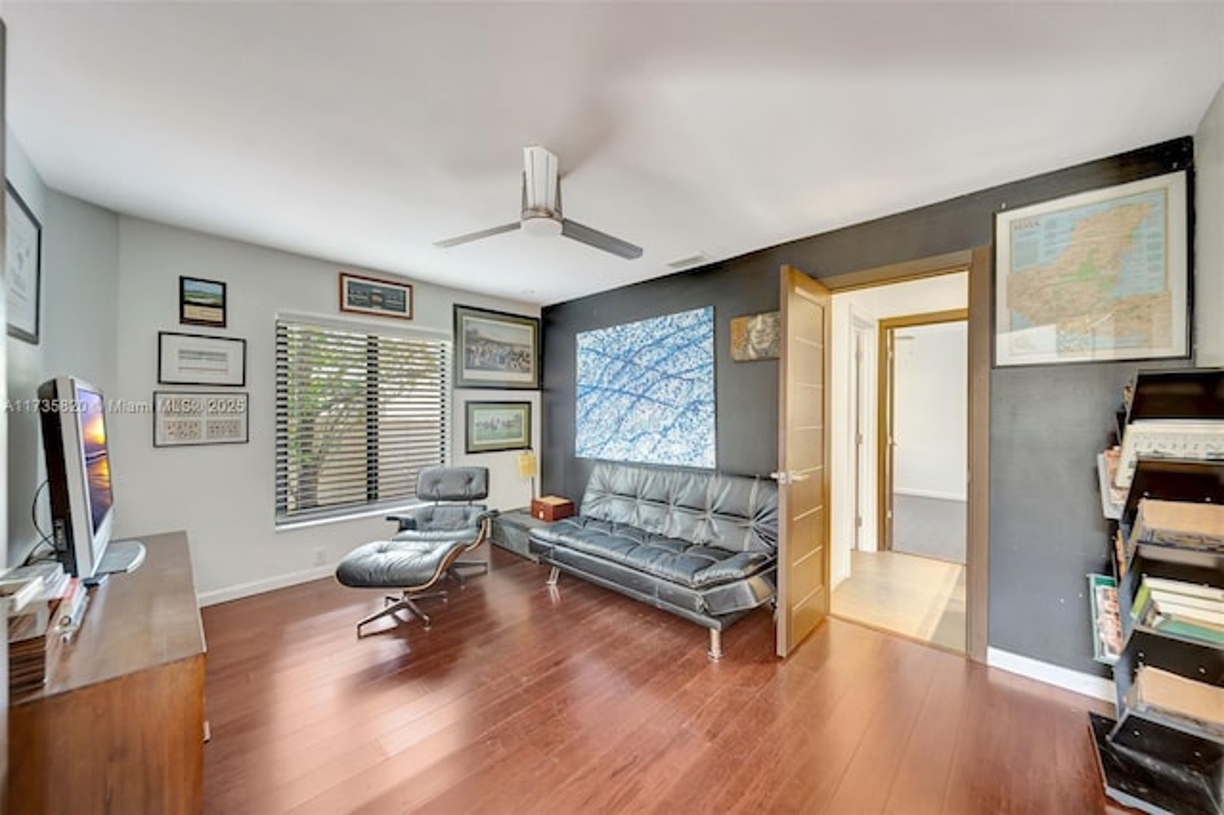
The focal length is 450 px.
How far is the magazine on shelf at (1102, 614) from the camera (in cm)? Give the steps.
Endpoints: (1102, 574), (1109, 665)
Actual size ≈ 39.7 cm
Apparent size = √((1109 - 1102)² + (665 - 574)²) = 91 px
Depth = focal length × actual size / apparent size = 450 × 39.7 / 91 = 196.3 cm
